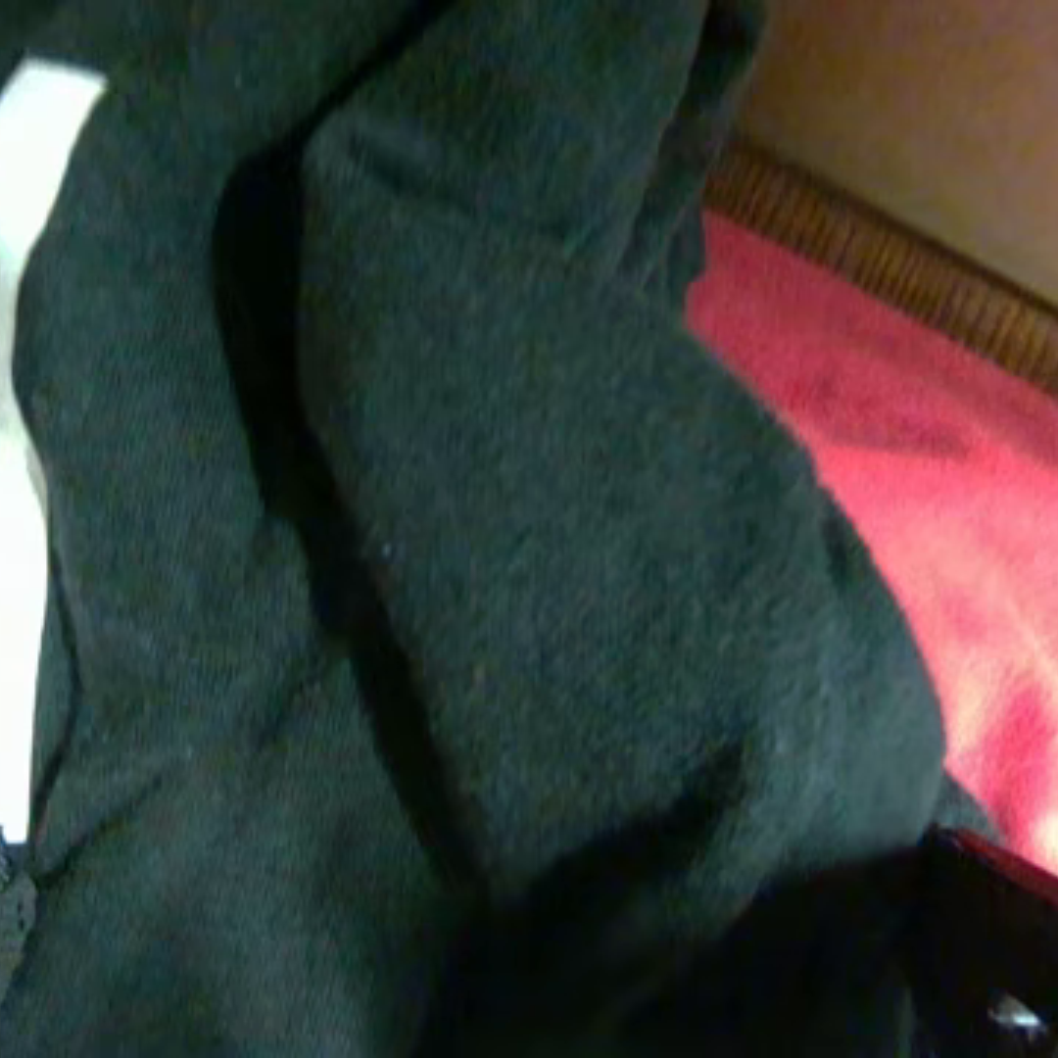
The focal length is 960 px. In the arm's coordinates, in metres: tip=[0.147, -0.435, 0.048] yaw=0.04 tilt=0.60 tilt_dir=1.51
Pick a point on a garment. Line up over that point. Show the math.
Garment: at (213, 512)
Where the gripper would land: (459, 876)
Offset right in the image ~ -0.026 m
Offset up in the image ~ 0.036 m
Image right, in the arm's axes = (cos(yaw), sin(yaw)) = (cos(0.04), sin(0.04)) = (0.999, 0.040)
Image up, in the arm's axes = (-sin(yaw), cos(yaw)) = (-0.040, 0.999)
Move = offset right * image right + offset up * image up = -0.026 * (0.999, 0.040) + 0.036 * (-0.040, 0.999) = (-0.027, 0.035) m
New position = tip + move = (0.147, -0.435) + (-0.027, 0.035) = (0.120, -0.400) m
Length of the move = sqrt((-0.027)**2 + 0.035**2) = 0.044 m
Lined up to begin with (within 0.02 m)? 0.044 >= 0.02, so no
